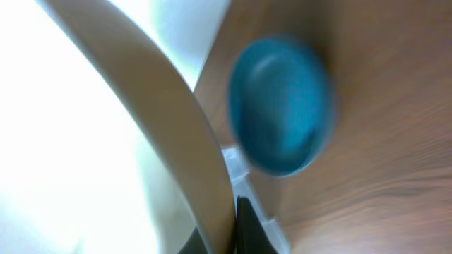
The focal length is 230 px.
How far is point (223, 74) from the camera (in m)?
0.514
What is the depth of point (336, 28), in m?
0.282
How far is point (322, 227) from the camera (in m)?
0.355
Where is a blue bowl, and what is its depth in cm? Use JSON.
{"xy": [281, 110], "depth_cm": 38.1}
